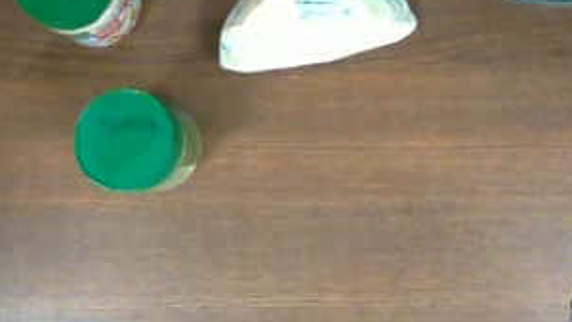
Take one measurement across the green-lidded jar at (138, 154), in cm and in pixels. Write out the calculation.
Real size ~ 6.3 cm
Endpoints: (138, 90), (138, 191)
Size in the image = 191 - 90 = 101 px
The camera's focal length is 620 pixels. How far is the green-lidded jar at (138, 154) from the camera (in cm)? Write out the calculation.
Distance = focal length * real size / size in the image = 620 * 6.3 / 101 = 38.7 cm
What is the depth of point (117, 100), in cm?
39.6
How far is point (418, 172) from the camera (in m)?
0.443
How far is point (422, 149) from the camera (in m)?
0.445
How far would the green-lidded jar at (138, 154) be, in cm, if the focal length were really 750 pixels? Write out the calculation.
Distance = focal length * real size / size in the image = 750 * 6.3 / 101 = 46.8 cm
